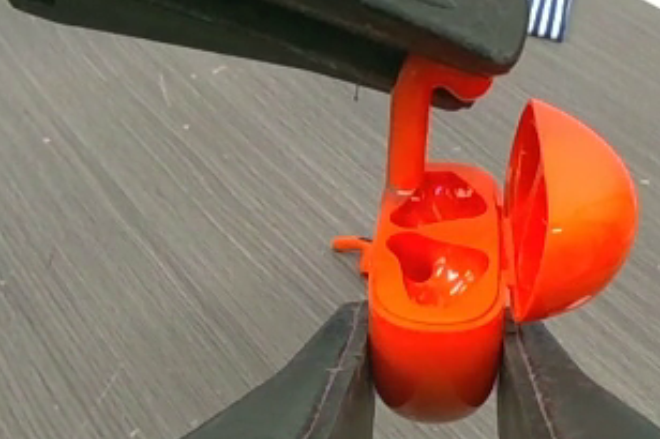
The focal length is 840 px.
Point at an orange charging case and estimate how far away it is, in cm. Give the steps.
Location: (466, 251)
Endpoints: (414, 419), (538, 101)
Span in pixels = sqrt((538 - 414)^2 + (419 - 101)^2) = 341 px
Actual span ≈ 5.4 cm
Distance from the camera = focal length * actual span / span in pixels = 840 * 5.4 / 341 = 13.3 cm
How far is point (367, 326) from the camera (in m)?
0.13
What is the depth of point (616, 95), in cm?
57.7
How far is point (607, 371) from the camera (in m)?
0.38
